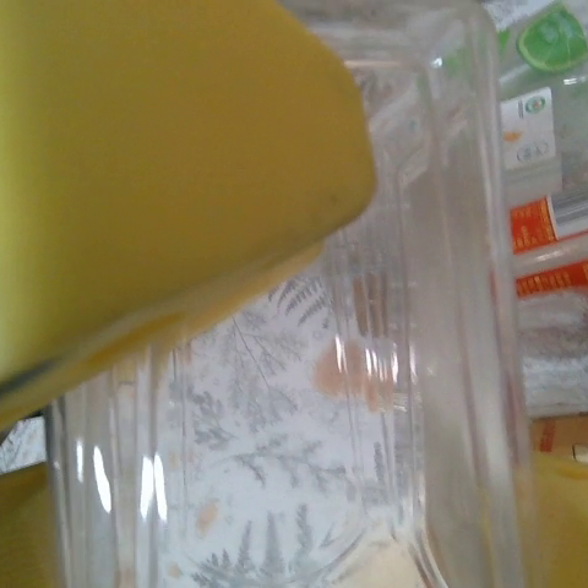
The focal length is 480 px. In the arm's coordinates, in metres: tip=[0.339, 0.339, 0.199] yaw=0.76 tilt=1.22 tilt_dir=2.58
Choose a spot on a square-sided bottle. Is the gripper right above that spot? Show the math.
Square-sided bottle: pixel (327, 440)
Where the gripper would land: below the picture
Error right in the picture ≈ -0.090 m
Error up in the picture ≈ 0.094 m
Picture right, in the arm's axes = (cos(yaw), sin(yaw)) = (cos(0.76), sin(0.76)) = (0.725, 0.689)
Picture up, in the arm's axes = (-sin(yaw), cos(yaw)) = (-0.689, 0.725)
Move = error right × picture right + error up × picture up = -0.090 × (0.725, 0.689) + 0.094 × (-0.689, 0.725) = (-0.130, 0.006) m
New position = tip + move = (0.339, 0.339) + (-0.130, 0.006) = (0.209, 0.345) m
Distance to move = √((-0.130)² + 0.006²) = 0.130 m
Lined up (within 0.02 m)? 0.130 ≥ 0.02, so no
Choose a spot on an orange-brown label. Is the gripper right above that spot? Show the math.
Orange-brown label: pixel (583, 208)
Where the gripper would land: below the picture
Error right in the picture ≈ 0.088 m
Error up in the picture ≈ 0.136 m
Picture right, in the arm's axes = (cos(yaw), sin(yaw)) = (cos(0.76), sin(0.76)) = (0.725, 0.689)
Picture up, in the arm's axes = (-sin(yaw), cos(yaw)) = (-0.689, 0.725)
Move = error right × picture right + error up × picture up = 0.088 × (0.725, 0.689) + 0.136 × (-0.689, 0.725) = (-0.030, 0.159) m
New position = tip + move = (0.339, 0.339) + (-0.030, 0.159) = (0.309, 0.498) m
Distance to move = √((-0.030)² + 0.159²) = 0.162 m
Lined up (within 0.02 m)? 0.162 ≥ 0.02, so no
